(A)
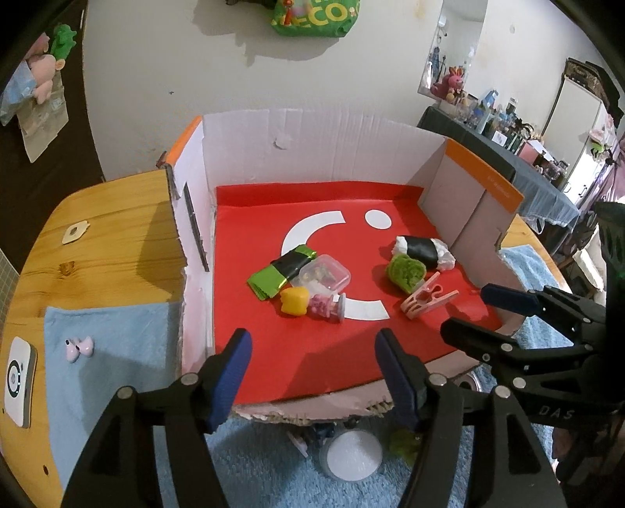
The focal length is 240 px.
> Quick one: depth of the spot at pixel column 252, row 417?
Approximately 9.4 cm
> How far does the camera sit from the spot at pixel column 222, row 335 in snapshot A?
Approximately 15.6 cm
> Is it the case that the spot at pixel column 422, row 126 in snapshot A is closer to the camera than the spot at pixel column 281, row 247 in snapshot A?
No
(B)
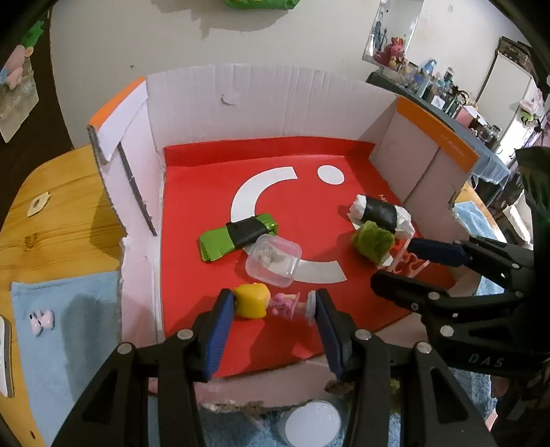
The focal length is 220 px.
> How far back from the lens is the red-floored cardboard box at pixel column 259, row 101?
Approximately 18.2 cm
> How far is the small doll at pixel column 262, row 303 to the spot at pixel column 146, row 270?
Approximately 8.1 cm
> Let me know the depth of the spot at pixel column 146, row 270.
Approximately 12.2 cm
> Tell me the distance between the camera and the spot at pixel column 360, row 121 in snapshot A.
Approximately 20.5 cm
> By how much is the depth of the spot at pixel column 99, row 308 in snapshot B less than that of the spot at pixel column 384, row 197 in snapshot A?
17.1 cm
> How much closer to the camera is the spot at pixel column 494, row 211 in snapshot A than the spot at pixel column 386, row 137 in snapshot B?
5.0 cm
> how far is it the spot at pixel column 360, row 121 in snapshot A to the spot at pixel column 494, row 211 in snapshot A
Approximately 16.5 cm
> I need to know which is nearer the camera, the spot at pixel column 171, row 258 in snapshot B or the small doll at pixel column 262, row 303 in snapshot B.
The small doll at pixel column 262, row 303 in snapshot B
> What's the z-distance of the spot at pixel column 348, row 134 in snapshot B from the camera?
Approximately 23.3 cm
